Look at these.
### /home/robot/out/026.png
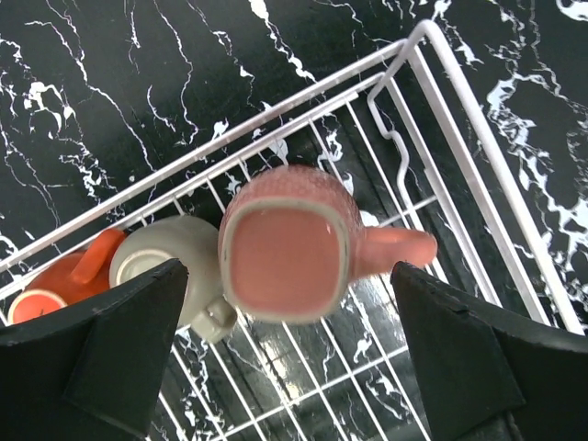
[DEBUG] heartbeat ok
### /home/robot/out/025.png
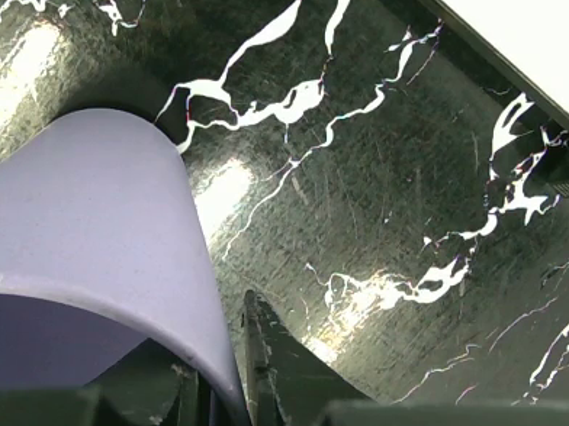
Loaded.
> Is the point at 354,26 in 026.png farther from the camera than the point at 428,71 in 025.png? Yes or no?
Yes.
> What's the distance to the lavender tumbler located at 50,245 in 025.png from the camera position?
3.5 inches.
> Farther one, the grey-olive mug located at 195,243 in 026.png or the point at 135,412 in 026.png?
The grey-olive mug located at 195,243 in 026.png.
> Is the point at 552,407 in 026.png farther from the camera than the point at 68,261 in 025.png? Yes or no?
No.
